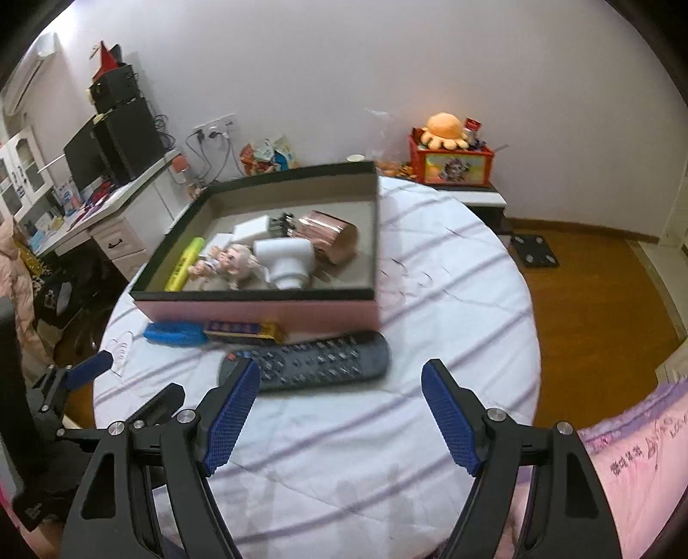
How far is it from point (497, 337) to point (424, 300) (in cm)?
7.8

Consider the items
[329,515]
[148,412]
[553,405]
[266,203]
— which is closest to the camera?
[148,412]

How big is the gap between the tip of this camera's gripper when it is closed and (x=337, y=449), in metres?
0.084

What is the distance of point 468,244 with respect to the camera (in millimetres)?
279

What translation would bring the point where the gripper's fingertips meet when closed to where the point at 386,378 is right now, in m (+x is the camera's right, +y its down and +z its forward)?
(0.036, 0.029, 0.071)

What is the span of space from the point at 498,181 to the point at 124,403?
5.142ft

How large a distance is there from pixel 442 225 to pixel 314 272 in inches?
6.65

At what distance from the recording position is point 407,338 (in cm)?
22.0

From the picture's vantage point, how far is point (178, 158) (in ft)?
3.109

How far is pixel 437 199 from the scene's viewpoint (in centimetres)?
34.3

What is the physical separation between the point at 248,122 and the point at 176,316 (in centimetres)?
112.8

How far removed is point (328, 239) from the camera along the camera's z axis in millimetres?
258

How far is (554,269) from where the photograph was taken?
1.081 metres

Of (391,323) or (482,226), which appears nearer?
(391,323)

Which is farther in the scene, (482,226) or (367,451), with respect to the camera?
(482,226)

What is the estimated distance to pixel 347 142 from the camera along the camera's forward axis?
1.059m

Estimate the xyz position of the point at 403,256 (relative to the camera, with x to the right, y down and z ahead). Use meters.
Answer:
(0.071, -0.042, 0.282)

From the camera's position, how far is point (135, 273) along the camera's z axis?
39.88 inches

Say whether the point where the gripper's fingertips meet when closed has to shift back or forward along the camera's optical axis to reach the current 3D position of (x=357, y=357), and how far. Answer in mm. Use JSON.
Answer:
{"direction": "forward", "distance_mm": 74}

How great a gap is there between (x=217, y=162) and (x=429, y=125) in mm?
1023

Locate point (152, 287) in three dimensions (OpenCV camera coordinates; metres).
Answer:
(-0.239, -0.010, 0.280)

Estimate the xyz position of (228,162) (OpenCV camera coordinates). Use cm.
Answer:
(-56.1, -67.1, 114.3)

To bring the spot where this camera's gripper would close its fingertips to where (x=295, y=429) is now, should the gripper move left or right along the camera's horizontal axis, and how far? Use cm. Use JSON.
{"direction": "left", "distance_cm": 3.4}

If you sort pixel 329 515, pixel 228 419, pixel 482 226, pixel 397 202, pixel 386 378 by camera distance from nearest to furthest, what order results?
pixel 228 419 < pixel 329 515 < pixel 386 378 < pixel 482 226 < pixel 397 202

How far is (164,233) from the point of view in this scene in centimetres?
102.9

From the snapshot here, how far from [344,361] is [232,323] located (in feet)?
0.379
